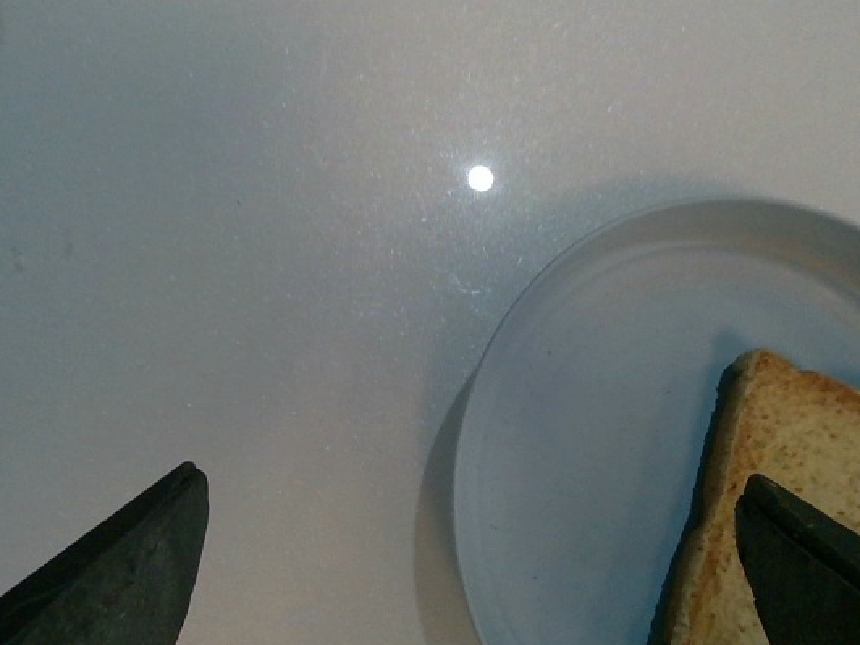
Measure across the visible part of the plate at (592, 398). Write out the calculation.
Actual size ≈ 18.4 cm
Edges: (480, 637), (834, 219)
Size in pixels = √((834 - 480)² + (637 - 219)²) = 548 px
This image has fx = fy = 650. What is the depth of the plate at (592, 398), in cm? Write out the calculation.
Depth = focal length × actual size / size in pixels = 650 × 18.4 / 548 = 21.8 cm
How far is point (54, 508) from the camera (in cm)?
20.8
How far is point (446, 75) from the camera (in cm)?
24.9
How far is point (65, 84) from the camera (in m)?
0.235
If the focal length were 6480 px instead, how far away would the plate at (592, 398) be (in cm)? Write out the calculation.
Depth = focal length × actual size / size in pixels = 6480 × 18.4 / 548 = 217.6 cm
